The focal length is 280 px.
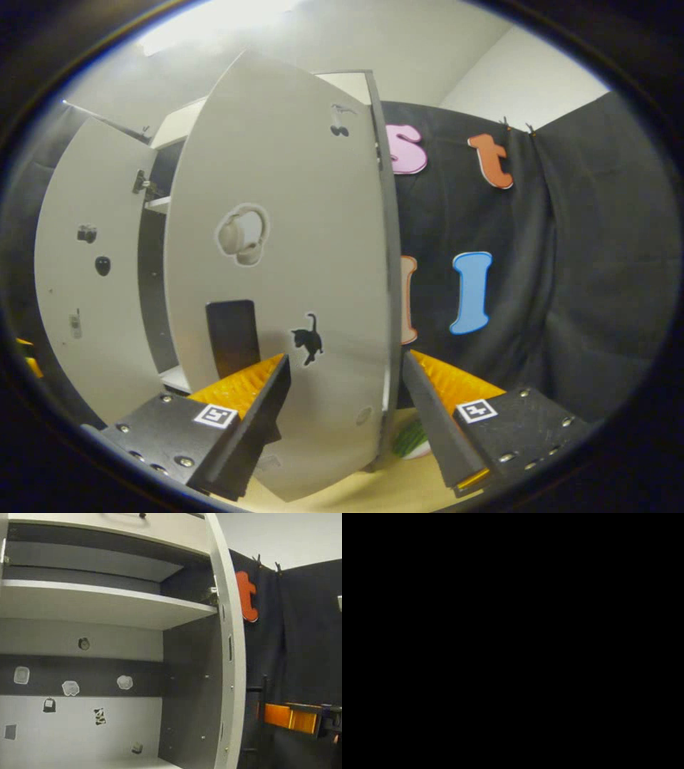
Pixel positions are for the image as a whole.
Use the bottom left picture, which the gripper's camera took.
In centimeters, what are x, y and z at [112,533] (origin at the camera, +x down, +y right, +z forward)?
(-26.5, -9.9, 54.6)

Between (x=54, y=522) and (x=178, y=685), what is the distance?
54.2 cm

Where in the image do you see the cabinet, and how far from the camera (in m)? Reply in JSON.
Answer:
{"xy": [98, 642], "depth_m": 0.724}

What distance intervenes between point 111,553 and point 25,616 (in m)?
0.28

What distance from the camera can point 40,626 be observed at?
2.121ft

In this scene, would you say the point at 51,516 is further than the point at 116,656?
No

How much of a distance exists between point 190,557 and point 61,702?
1.759 feet

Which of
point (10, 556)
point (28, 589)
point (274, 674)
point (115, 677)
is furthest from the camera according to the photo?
point (274, 674)

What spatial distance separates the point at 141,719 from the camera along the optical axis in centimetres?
75.7

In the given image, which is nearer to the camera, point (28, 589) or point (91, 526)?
point (28, 589)

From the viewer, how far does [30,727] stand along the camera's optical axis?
0.58 metres

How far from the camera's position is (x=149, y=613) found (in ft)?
2.19

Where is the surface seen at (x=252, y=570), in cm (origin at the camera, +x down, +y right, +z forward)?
(-40.6, 43.9, 131.0)

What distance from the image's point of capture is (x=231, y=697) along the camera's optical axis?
0.55 m

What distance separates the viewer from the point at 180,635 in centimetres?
77.4

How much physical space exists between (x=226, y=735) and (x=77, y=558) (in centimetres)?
59.0

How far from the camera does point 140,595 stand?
0.56m

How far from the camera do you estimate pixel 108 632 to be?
0.74 m
